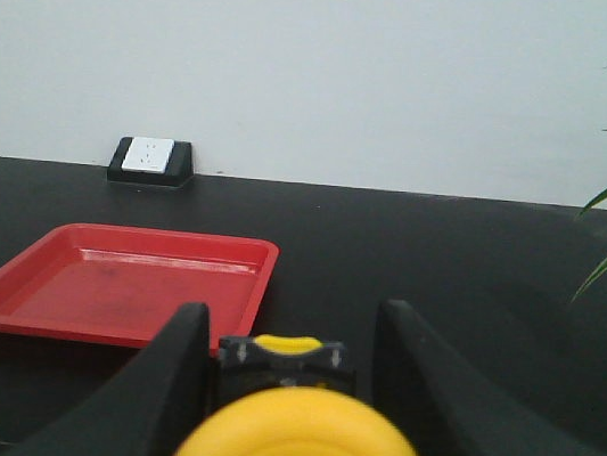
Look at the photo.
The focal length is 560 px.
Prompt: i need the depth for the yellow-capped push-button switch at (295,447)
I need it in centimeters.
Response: The camera is 7.9 cm from the yellow-capped push-button switch at (295,447).

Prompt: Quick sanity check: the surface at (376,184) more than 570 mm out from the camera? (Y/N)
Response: Y.

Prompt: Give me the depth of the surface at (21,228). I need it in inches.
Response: 34.9 in.

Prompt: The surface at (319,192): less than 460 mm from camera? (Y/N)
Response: N.

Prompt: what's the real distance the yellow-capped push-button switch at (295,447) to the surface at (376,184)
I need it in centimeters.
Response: roughly 107.6 cm

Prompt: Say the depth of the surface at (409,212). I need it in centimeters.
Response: Maybe 102.6 cm.

